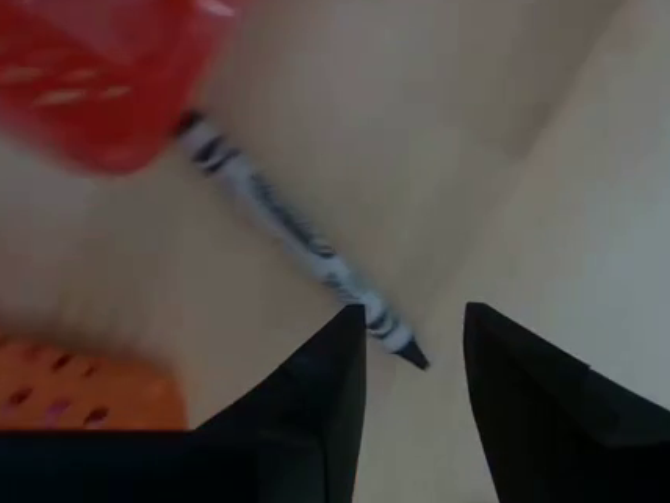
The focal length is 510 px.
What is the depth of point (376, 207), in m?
0.136
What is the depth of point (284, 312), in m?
0.136
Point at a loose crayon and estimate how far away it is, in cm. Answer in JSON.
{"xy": [295, 243], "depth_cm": 13.3}
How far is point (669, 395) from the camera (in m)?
0.164
